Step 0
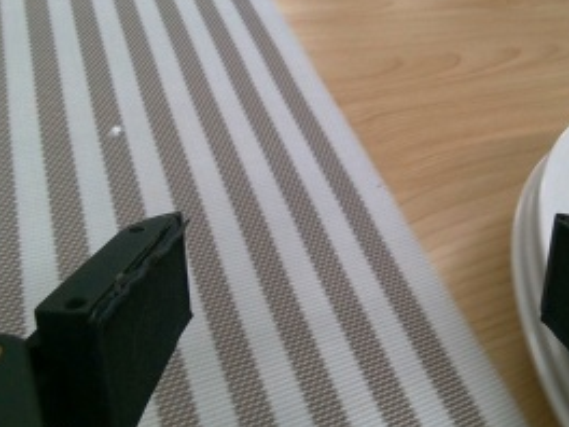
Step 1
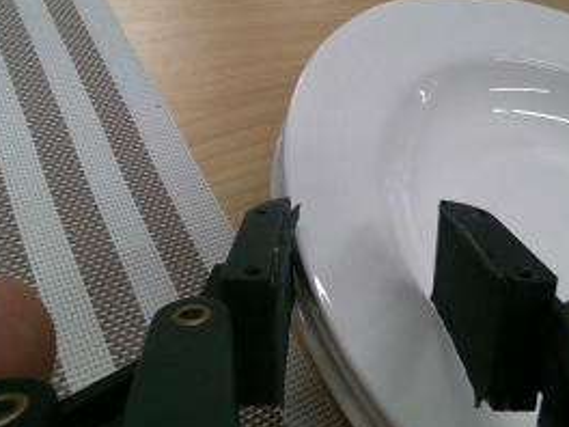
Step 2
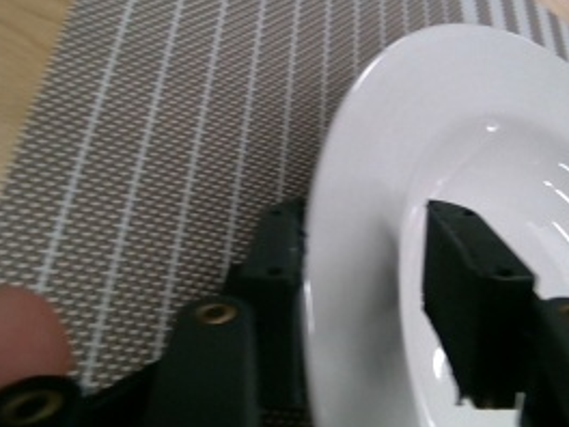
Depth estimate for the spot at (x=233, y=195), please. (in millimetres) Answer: approximately 128 mm
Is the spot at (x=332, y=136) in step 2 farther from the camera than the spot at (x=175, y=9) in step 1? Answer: no
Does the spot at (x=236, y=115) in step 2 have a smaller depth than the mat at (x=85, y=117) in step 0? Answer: yes
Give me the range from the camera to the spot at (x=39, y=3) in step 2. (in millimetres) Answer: approximately 123 mm
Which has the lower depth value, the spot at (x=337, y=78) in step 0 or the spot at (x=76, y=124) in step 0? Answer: the spot at (x=76, y=124) in step 0
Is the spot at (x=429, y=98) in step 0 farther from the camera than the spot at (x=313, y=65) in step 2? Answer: yes
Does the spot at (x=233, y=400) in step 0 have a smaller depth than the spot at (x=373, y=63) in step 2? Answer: no
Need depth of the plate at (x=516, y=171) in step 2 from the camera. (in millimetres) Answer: approximately 168 mm
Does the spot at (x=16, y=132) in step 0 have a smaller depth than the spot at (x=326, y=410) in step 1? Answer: no
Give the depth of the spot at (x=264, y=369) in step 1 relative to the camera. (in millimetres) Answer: approximately 75 mm
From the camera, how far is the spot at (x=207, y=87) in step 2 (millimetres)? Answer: approximately 137 mm
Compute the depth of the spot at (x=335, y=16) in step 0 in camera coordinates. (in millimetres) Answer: approximately 297 mm
